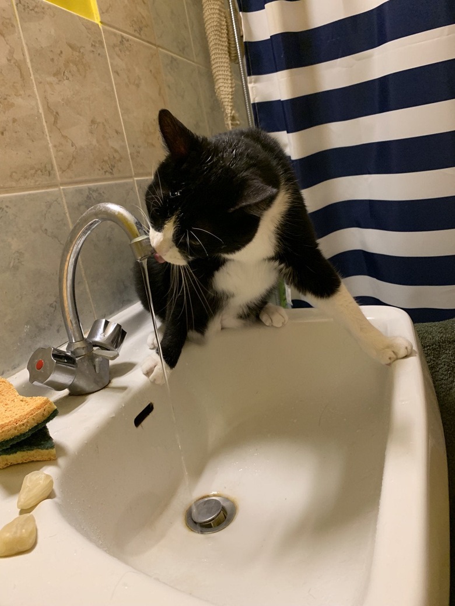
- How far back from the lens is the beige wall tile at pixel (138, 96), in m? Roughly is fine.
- 0.78 m
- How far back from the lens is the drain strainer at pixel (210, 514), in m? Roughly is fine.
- 0.58 m
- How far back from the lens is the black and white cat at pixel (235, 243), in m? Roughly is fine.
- 0.61 m
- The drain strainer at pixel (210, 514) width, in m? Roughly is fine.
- 0.06 m
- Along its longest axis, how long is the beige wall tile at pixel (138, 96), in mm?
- 210 mm
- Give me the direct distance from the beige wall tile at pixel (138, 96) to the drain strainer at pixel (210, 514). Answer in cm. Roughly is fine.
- 59 cm
